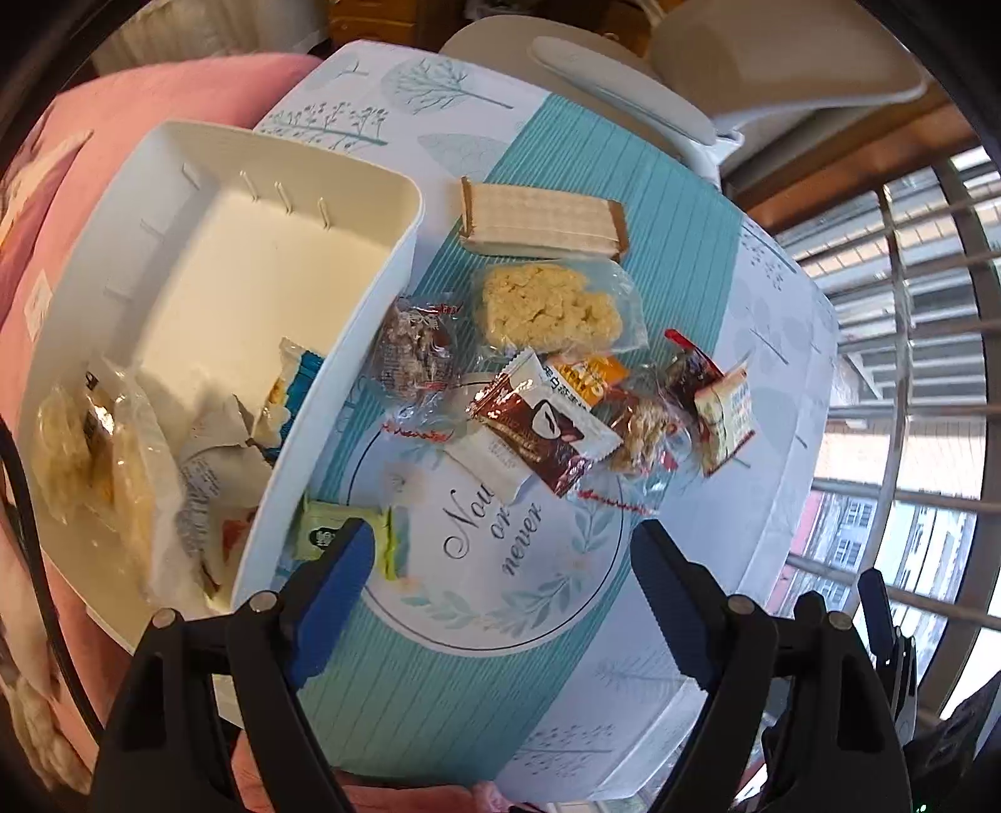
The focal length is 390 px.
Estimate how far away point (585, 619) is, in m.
0.264
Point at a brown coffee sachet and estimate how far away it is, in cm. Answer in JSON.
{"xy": [544, 431], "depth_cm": 22.2}
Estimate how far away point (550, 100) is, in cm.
26.5
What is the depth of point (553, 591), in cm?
26.0
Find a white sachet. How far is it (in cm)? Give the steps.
Location: (491, 463)
Endpoints: (462, 435), (521, 488)
Size in the image = sqrt((521 - 462)**2 + (488 - 435)**2) = 79 px
Physical size ~ 4.9 cm
Distance = focal length * physical size / size in the image = 390 * 4.9 / 79 = 24.2 cm
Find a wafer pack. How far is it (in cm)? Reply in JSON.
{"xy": [541, 219], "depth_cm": 24.6}
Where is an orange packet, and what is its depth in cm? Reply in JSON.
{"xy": [585, 378], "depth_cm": 24.5}
